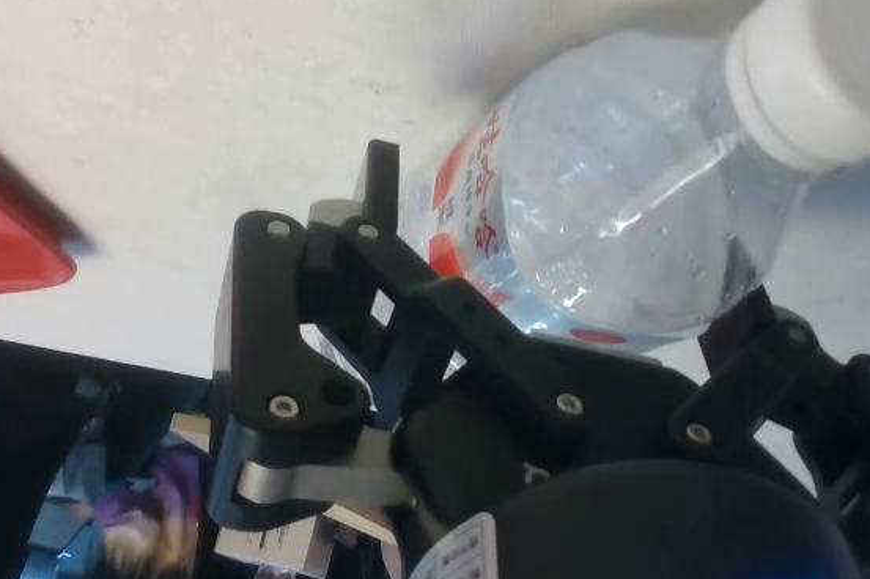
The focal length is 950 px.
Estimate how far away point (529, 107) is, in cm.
21.0
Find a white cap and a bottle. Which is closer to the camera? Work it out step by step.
White cap: pixel (831, 68), depth: about 15.1 cm
Bottle: pixel (620, 200), depth: about 18.8 cm
Comparison: 15.1 < 18.8
Closer to the camera: white cap
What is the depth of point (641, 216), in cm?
18.9
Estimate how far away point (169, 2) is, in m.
0.25
